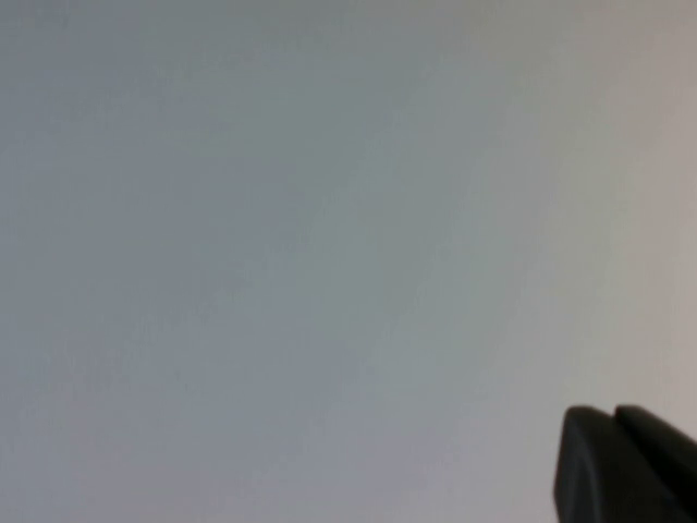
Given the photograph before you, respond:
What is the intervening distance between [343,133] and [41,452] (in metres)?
0.36

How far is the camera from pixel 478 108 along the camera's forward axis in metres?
0.53

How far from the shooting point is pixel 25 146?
0.52 metres

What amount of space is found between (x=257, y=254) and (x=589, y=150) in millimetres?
285

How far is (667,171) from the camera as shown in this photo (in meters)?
0.56

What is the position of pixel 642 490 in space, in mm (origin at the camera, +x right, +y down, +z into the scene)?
(38, 28, 87)

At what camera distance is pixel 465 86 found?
525 mm

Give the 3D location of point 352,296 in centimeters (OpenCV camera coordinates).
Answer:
(0.5, 1.7, 54.0)

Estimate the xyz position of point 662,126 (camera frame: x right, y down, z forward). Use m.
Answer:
(0.261, -0.123, 0.549)

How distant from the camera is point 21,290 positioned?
21.29 inches

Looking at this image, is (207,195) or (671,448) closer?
(671,448)

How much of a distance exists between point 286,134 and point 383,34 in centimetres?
10.6

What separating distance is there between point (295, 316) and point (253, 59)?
202 millimetres

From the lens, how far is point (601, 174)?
55.3 cm

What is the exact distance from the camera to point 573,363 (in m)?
0.58

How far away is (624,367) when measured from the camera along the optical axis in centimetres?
58.1

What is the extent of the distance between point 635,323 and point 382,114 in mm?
284

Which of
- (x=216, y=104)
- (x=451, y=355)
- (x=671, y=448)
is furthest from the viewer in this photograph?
(x=451, y=355)

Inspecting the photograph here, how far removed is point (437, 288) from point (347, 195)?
0.11 metres

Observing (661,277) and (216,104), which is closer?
(216,104)

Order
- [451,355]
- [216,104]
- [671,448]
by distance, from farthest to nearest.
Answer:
[451,355], [216,104], [671,448]

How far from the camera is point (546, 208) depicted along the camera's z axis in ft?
1.81
